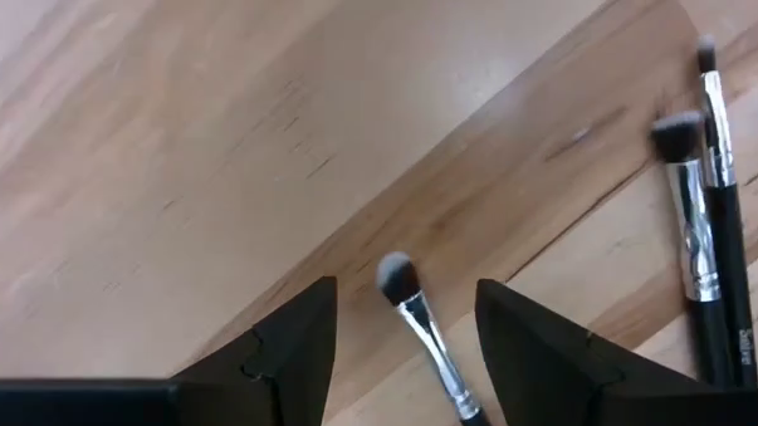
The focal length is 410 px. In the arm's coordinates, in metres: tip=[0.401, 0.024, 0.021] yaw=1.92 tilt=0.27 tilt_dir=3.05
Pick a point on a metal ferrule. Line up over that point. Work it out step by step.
Metal ferrule: pixel (416, 312)
Going straight down, the gripper lands at: (401, 296)
Offset right in the picture ≈ 0.004 m
Offset up in the picture ≈ -0.005 m
Picture right, in the arm's axes = (cos(yaw), sin(yaw)) = (cos(1.92), sin(1.92)) = (-0.342, 0.940)
Picture up, in the arm's axes = (-sin(yaw), cos(yaw)) = (-0.940, -0.342)
Move = offset right · picture right + offset up · picture up = 0.004 · (-0.342, 0.940) + (-0.005) · (-0.940, -0.342) = (0.003, 0.005) m
Target = tip + move = (0.401, 0.024) + (0.003, 0.005) = (0.404, 0.029) m
Length of the move = √(0.003² + 0.005²) = 0.006 m
Lined up already (within 0.02 m)? 0.006 < 0.02, so yes
